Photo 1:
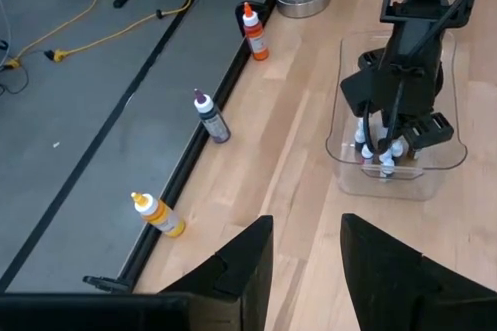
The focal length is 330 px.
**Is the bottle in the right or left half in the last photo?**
left

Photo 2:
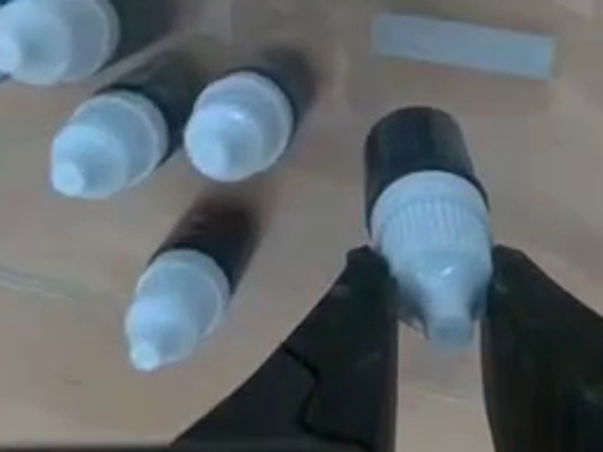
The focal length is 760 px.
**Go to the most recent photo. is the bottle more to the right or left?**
left

